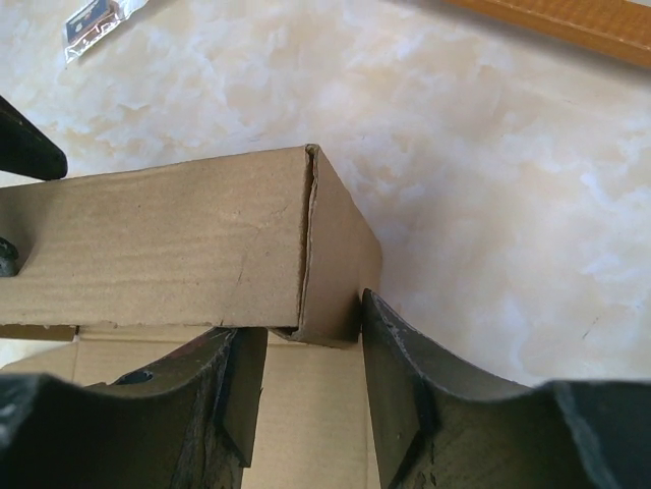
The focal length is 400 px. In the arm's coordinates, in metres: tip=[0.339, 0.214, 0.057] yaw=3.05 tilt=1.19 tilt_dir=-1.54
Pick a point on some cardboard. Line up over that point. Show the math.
Cardboard: at (256, 238)
Spot straight below the gripper: (315, 301)
Error right in the picture ≈ -0.001 m
Error up in the picture ≈ 0.009 m
Picture right, in the arm's axes = (cos(yaw), sin(yaw)) = (cos(3.05), sin(3.05)) = (-0.996, 0.091)
Picture up, in the arm's axes = (-sin(yaw), cos(yaw)) = (-0.091, -0.996)
Move = error right × picture right + error up × picture up = -0.001 × (-0.996, 0.091) + 0.009 × (-0.091, -0.996) = (0.000, -0.009) m
Target = tip + move = (0.339, 0.214) + (0.000, -0.009) = (0.339, 0.205) m
Length of the move = √(0.000² + (-0.009)²) = 0.009 m
Lined up before the move (within 0.02 m)? 0.009 < 0.02, so yes
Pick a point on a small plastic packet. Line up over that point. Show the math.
Small plastic packet: at (96, 19)
Spot straight below the gripper: (315, 301)
Error right in the picture ≈ -0.173 m
Error up in the picture ≈ 0.213 m
Picture right, in the arm's axes = (cos(yaw), sin(yaw)) = (cos(3.05), sin(3.05)) = (-0.996, 0.091)
Picture up, in the arm's axes = (-sin(yaw), cos(yaw)) = (-0.091, -0.996)
Move = error right × picture right + error up × picture up = -0.173 × (-0.996, 0.091) + 0.213 × (-0.091, -0.996) = (0.153, -0.228) m
Target = tip + move = (0.339, 0.214) + (0.153, -0.228) = (0.492, -0.014) m
Length of the move = √(0.153² + (-0.228)²) = 0.275 m
Lined up before the move (within 0.02 m)? 0.275 ≥ 0.02, so no
